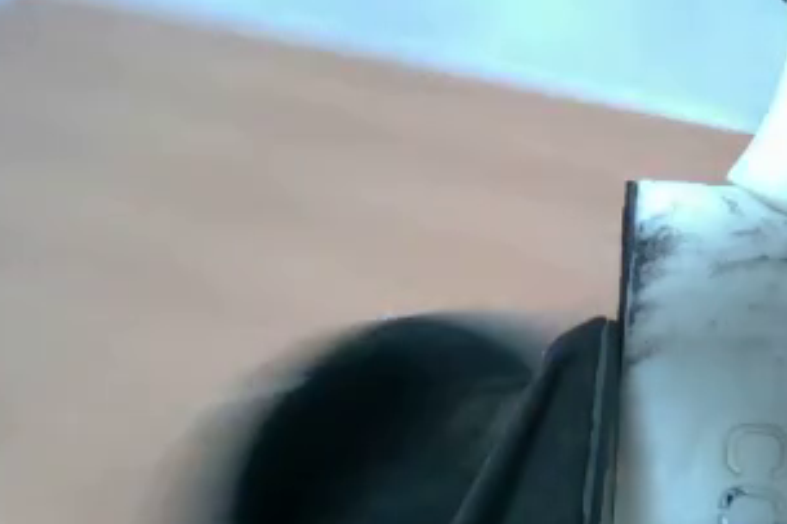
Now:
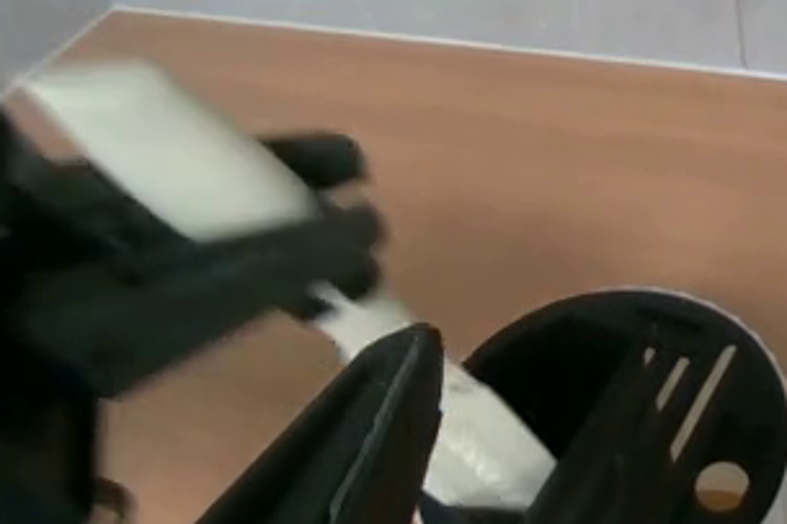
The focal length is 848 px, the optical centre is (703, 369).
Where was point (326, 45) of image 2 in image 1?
[260, 31]
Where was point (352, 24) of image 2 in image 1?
[289, 13]
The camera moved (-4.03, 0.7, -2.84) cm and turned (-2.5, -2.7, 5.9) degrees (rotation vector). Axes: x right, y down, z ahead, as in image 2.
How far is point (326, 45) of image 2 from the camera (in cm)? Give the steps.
Match in image 1: (260, 31)
Lens distortion: small
Corrected for the turn = (260, 31) rotated by (2.5, 2.7, -5.9) degrees = (269, 42)
Parallax in x = 269 - 326 = -57 px
Pixels from centre = 269 - 703 = -434 px
Depth = (focal length × move right - pixels from centre × move ahead) / parallax = (848 × (-4.03) - (-434) × (-2.84)) / (-57) = (-3417.44 - 1232.56) / (-57) = -4650 / (-57) = 81.6 cm
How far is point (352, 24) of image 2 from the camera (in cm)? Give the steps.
Match in image 1: (289, 13)
Lens distortion: small
Corrected for the turn = (289, 13) rotated by (2.5, 2.7, -5.9) degrees = (295, 20)
Parallax in x = 295 - 352 = -57 px
Pixels from centre = 295 - 703 = -408 px
Depth = (focal length × move right - pixels from centre × move ahead) / parallax = (848 × (-4.03) - (-408) × (-2.84)) / (-57) = (-3417.44 - 1158.72) / (-57) = -4576.16 / (-57) = 80.3 cm
